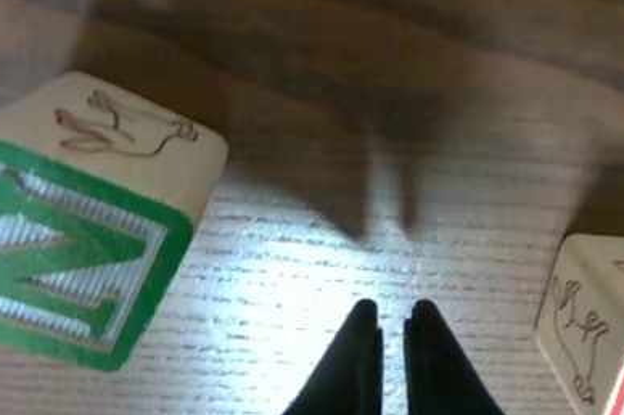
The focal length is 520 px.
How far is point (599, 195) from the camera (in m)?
0.113
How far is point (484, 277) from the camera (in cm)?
11.6
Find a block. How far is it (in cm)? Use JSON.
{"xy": [81, 177], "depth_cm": 6.6}
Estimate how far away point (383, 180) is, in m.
0.104
